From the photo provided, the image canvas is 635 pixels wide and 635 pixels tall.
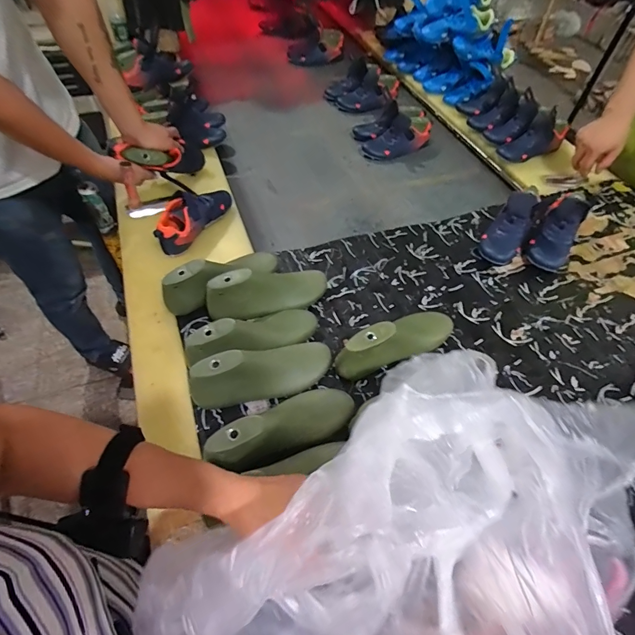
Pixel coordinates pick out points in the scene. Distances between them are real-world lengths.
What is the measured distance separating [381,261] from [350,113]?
0.71m

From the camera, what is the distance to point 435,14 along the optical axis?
1225 millimetres

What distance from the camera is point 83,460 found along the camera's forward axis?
0.34m

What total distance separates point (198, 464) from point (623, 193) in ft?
3.92

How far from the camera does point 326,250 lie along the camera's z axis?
823 mm

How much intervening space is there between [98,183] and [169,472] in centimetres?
87.4

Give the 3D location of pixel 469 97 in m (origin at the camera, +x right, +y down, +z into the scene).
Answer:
(0.495, -0.716, 1.255)

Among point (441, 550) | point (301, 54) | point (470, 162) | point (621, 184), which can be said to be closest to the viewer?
point (441, 550)

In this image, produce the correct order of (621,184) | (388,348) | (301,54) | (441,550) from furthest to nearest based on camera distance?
1. (301,54)
2. (621,184)
3. (388,348)
4. (441,550)

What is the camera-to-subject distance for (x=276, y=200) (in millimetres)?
1052

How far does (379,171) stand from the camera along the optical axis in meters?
1.10

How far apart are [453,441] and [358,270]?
19.65 inches

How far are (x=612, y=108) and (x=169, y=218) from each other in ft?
3.50

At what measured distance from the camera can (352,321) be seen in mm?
721

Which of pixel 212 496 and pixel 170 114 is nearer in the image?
pixel 212 496

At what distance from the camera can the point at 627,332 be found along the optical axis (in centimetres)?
72.6

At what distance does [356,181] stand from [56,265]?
836mm

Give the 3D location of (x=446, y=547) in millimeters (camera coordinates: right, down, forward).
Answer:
(93, 166, 279)

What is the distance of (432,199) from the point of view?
3.387 ft

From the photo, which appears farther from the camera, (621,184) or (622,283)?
(621,184)

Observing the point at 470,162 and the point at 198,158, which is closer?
the point at 198,158

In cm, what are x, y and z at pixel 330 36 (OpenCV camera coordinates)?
(4.6, -103.9, 142.9)

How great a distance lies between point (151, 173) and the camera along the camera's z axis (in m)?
0.86
